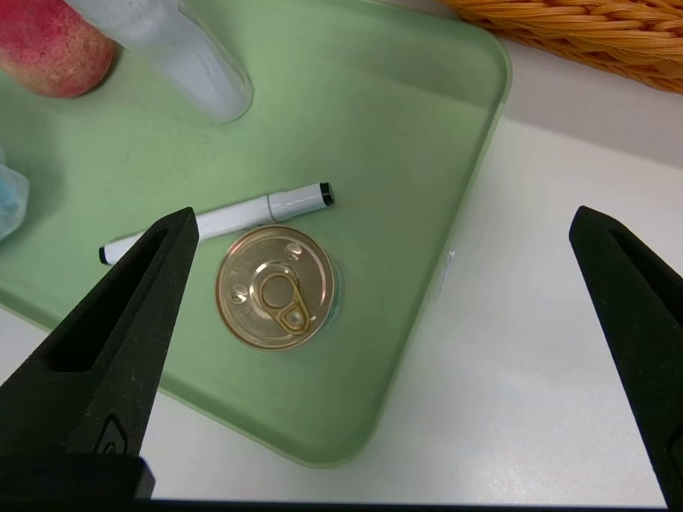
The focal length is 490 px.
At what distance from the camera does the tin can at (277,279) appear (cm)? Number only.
26
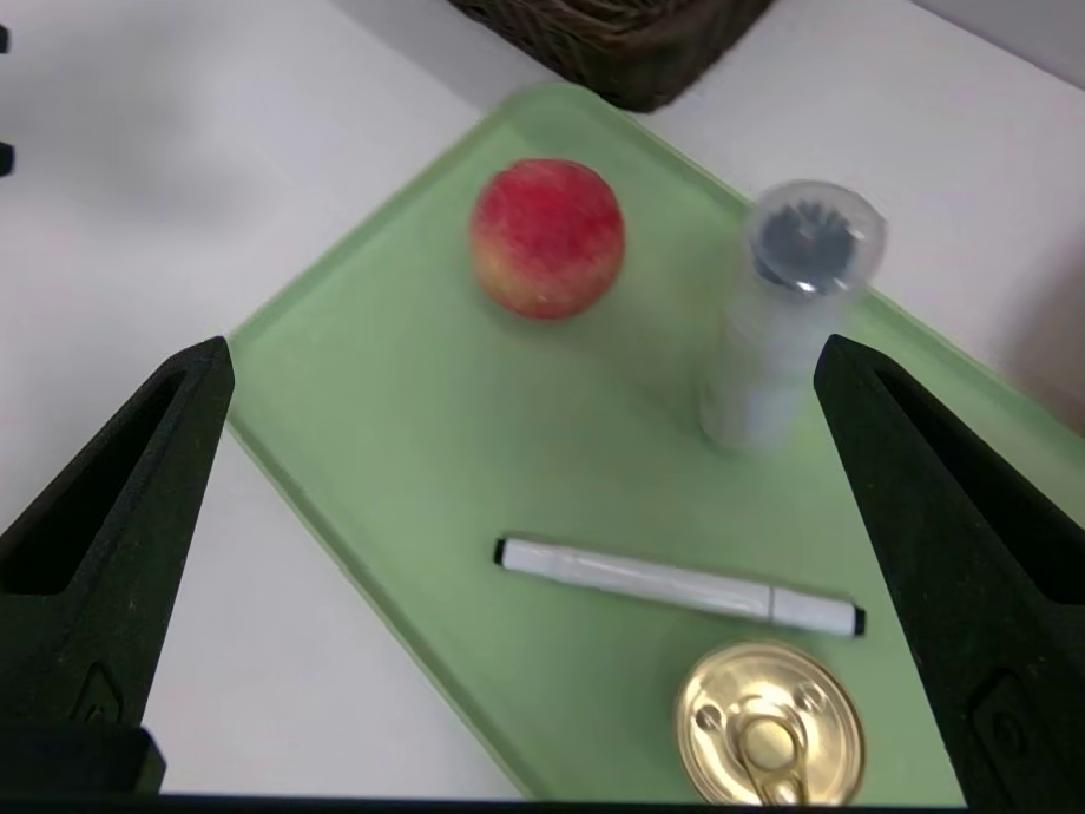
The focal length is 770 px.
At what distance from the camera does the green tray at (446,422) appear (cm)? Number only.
38
